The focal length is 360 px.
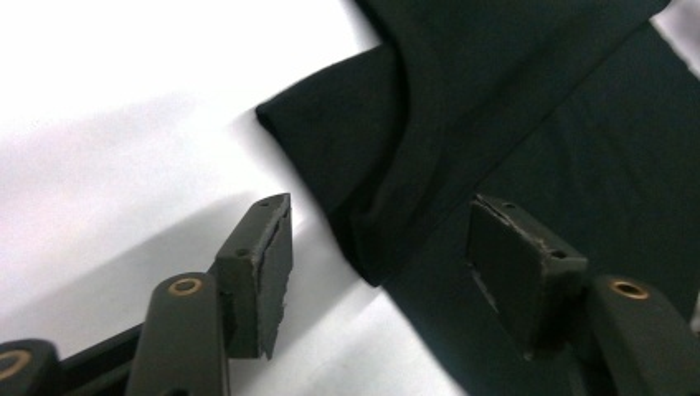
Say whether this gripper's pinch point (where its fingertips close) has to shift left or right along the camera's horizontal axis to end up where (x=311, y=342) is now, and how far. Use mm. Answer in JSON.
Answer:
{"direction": "left", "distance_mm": 23}

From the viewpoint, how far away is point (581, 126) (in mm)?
217

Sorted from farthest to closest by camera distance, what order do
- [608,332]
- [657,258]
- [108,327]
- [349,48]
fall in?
1. [657,258]
2. [349,48]
3. [108,327]
4. [608,332]

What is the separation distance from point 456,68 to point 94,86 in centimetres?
15.6

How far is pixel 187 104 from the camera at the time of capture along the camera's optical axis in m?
0.13

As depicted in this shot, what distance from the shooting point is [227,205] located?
12.3 cm

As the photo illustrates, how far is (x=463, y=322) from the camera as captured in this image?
0.464 ft

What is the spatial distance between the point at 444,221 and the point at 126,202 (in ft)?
0.39

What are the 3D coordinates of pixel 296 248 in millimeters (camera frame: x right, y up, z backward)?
(-19, -18, -128)

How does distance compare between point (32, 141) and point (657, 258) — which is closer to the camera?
point (32, 141)

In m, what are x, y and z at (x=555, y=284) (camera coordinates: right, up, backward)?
(0.040, -0.017, -0.069)

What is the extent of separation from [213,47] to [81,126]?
55 millimetres

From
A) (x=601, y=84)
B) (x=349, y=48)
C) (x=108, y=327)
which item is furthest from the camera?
(x=601, y=84)

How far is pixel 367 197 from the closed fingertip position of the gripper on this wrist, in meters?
0.03

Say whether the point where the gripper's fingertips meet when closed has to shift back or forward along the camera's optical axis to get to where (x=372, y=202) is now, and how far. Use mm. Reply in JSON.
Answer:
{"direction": "forward", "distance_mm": 27}

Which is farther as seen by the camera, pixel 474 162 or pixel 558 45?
pixel 558 45

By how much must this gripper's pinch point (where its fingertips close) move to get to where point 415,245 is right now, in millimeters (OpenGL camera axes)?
(17, -11, -31)

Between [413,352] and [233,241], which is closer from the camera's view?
[233,241]

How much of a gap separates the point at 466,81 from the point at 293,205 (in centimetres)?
11.4

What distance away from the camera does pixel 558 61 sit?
0.729 ft

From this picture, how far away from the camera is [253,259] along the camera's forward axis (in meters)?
0.07

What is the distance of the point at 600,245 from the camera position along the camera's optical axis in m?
0.19

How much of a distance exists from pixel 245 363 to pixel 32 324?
5.7 centimetres

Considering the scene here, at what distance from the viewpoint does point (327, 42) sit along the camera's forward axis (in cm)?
16.2

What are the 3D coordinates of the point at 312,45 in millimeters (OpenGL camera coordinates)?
(-17, 68, -159)

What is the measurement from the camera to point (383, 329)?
13.0 cm

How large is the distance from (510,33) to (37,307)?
0.803 feet
